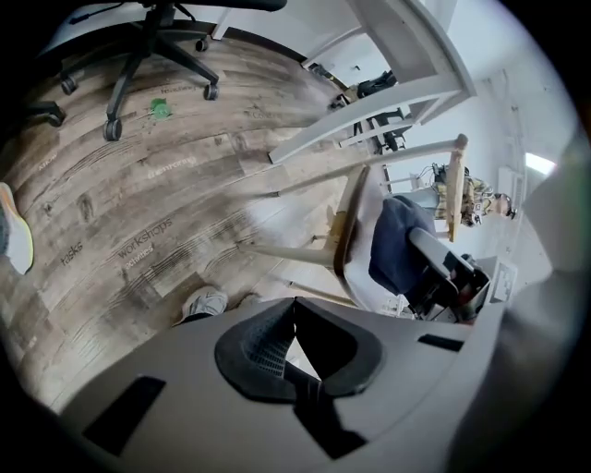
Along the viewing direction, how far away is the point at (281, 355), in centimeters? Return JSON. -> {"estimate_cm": 8.4}
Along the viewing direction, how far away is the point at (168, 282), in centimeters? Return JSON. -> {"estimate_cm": 32.9}
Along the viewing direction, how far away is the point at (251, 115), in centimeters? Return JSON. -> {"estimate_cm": 53.2}
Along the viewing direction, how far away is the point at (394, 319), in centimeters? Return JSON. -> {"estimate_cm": 6.2}
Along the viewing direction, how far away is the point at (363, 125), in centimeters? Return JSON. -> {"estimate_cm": 201.4}
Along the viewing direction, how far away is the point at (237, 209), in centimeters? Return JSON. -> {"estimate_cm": 50.3}
